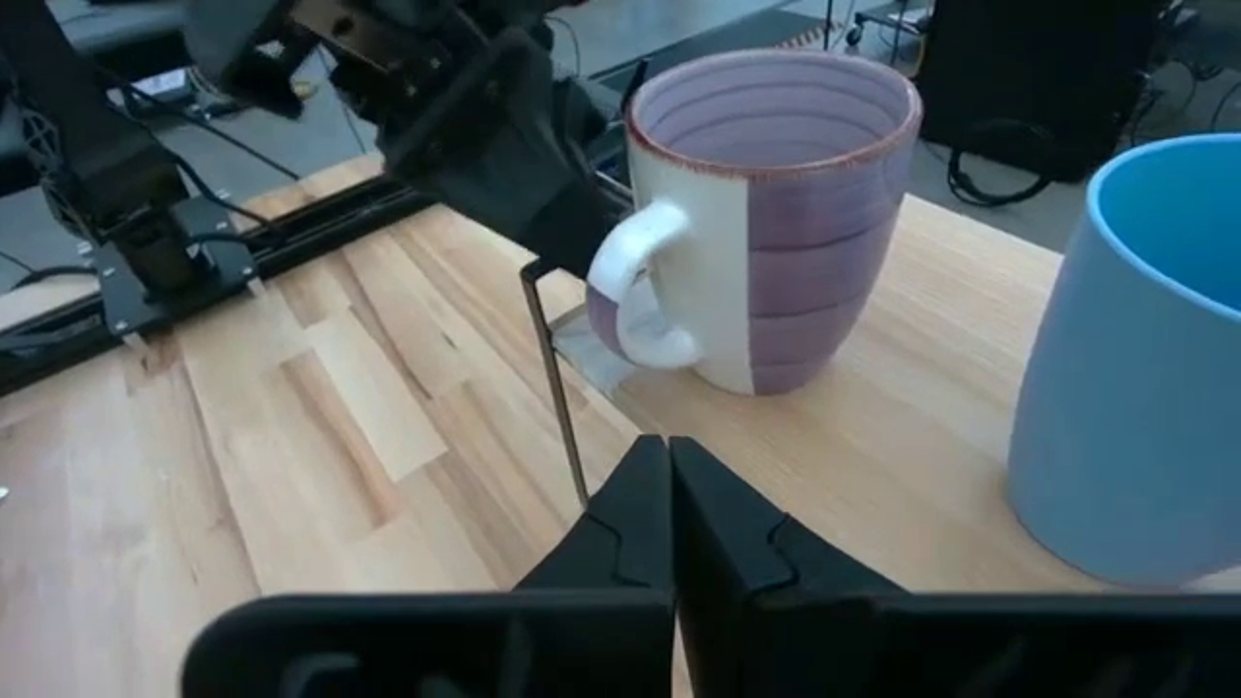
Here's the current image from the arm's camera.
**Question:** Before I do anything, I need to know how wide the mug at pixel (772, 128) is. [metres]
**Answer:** Maybe 0.082 metres.

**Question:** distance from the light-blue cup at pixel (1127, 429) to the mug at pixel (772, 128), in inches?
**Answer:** Straight line: 5.6 inches.

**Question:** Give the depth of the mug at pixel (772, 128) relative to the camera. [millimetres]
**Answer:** Approximately 224 millimetres.

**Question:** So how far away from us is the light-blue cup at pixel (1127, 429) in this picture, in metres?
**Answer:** About 0.136 metres from the camera.

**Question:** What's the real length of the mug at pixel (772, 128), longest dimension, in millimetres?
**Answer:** Looks like 118 millimetres.

